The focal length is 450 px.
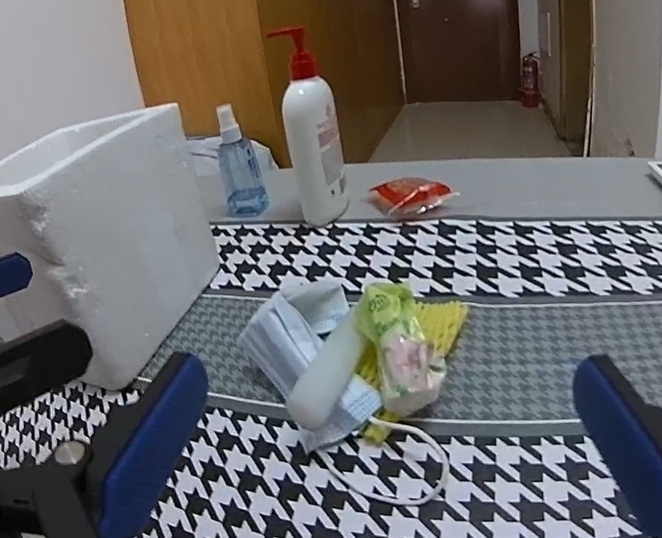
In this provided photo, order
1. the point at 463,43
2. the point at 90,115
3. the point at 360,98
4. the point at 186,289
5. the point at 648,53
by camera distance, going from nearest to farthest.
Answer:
the point at 186,289
the point at 648,53
the point at 90,115
the point at 360,98
the point at 463,43

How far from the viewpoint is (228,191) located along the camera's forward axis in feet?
1.66

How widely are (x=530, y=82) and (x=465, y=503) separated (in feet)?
12.27

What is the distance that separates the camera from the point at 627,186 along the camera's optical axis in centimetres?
41.7

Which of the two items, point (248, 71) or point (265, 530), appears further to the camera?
point (248, 71)

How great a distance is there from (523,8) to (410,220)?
3.62 m

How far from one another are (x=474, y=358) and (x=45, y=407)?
328mm

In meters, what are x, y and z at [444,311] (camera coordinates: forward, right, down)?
(0.292, 0.075, 0.029)

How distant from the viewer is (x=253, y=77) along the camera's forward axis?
4.791 ft

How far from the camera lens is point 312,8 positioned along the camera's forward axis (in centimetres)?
174.6

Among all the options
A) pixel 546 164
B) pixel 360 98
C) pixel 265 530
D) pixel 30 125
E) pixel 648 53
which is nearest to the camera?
pixel 265 530

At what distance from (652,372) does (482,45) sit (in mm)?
3799

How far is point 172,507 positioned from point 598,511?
22.3 centimetres

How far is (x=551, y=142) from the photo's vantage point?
254.3 cm

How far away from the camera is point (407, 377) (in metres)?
0.22

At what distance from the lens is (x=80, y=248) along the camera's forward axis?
25.7cm

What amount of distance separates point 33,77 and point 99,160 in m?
1.28

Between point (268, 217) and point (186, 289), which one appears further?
point (268, 217)

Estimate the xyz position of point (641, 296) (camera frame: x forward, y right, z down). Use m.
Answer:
(0.278, 0.231, 0.026)

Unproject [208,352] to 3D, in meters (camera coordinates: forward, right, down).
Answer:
(0.326, -0.093, 0.063)

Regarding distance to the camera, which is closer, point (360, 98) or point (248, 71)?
point (248, 71)

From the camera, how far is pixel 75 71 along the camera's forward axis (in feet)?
4.17

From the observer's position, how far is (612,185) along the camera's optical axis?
42.4 centimetres
